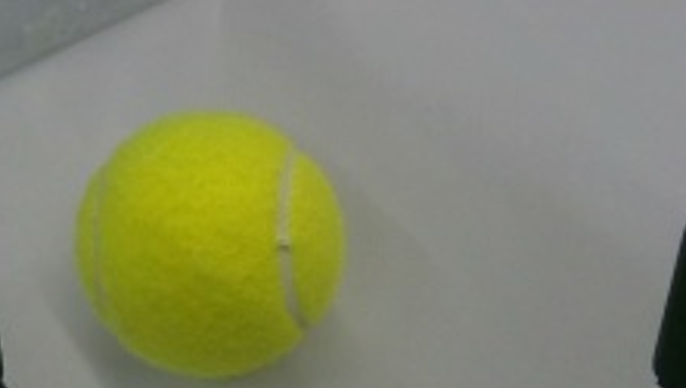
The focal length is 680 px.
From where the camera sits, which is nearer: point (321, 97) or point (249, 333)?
point (249, 333)

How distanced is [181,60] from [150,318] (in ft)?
0.44

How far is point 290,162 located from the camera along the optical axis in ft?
0.52

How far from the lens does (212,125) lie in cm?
15.7

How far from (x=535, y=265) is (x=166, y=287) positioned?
124 mm

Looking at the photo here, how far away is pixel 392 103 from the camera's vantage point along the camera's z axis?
25.0cm

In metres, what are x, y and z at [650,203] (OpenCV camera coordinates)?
(0.101, 0.004, 0.235)

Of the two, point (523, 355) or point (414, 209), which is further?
point (414, 209)

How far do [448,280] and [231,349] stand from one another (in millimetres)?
86

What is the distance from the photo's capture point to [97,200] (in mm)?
153

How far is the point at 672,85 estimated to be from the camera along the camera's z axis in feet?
0.87

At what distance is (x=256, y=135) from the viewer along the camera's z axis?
0.16 meters

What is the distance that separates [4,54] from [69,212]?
0.08 m

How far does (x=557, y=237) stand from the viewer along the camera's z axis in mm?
224

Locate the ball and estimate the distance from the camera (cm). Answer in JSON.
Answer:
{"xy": [212, 240], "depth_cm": 14.1}

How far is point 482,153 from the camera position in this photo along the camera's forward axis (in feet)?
0.79

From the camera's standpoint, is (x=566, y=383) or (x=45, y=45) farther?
(x=45, y=45)

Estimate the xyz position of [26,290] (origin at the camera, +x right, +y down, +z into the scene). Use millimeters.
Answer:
(-96, 29, 195)
